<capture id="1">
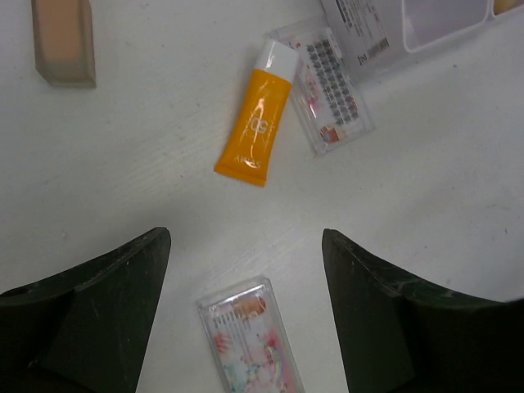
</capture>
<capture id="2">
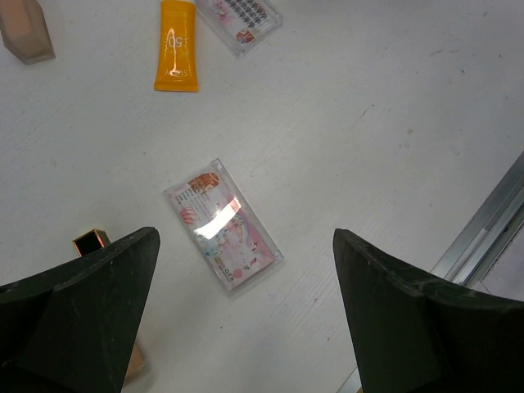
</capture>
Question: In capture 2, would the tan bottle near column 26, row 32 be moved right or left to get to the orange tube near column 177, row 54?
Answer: right

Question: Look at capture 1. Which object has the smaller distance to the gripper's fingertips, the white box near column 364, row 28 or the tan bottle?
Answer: the tan bottle

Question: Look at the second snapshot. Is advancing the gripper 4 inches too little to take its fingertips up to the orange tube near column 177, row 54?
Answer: yes

